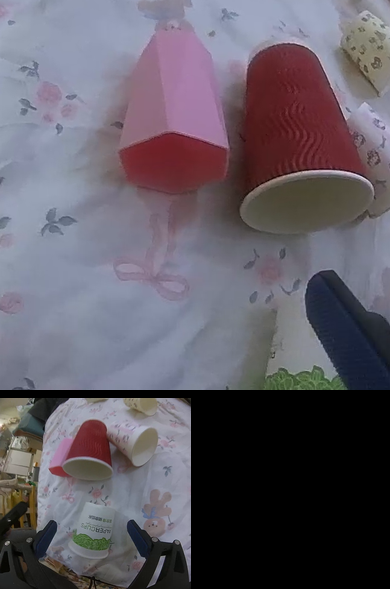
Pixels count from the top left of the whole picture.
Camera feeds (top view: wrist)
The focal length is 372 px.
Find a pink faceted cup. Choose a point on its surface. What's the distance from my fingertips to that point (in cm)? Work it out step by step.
Where the fingertips would meet: at (146, 263), depth ≈ 13.1 cm
Pink faceted cup: at (176, 111), depth ≈ 19.8 cm
Ahead = object depth − fingertip depth = 19.8 − 13.1 = 6.7 cm
Right of the fingertips ≈ 1.6 cm
Down from the fingertips ≈ -6.4 cm
Total distance = √(ahead² + right² + down²) = √(6.7² + 1.6² + (-6.4)²) = 9.4 cm
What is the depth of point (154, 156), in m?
0.204
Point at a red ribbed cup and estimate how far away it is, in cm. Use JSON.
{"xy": [296, 128], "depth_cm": 20.2}
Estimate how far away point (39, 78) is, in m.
0.247
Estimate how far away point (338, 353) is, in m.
0.082
